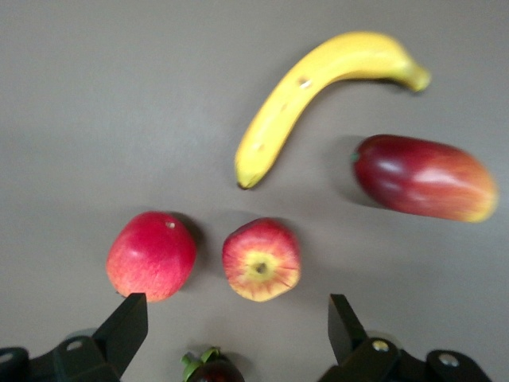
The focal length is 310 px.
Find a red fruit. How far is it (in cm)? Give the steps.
Location: (417, 177)
Opposite edges: (418, 214), (431, 142)
Size in the image = √((431 − 418)² + (214 − 142)²) = 73 px
Real size ≈ 6.0 cm
Distance = focal length × real size / size in the image = 310 × 6.0 / 73 = 25.5 cm
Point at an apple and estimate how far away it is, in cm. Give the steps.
Location: (151, 259)
Opposite edges: (127, 295), (177, 220)
Size in the image = √((177 − 127)² + (295 − 220)²) = 90 px
Real size ≈ 7.5 cm
Distance = focal length × real size / size in the image = 310 × 7.5 / 90 = 25.8 cm
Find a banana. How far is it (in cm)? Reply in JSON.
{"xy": [361, 55], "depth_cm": 25.9}
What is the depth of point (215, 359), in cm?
31.6
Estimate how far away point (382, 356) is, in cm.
10.0
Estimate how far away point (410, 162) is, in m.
0.241
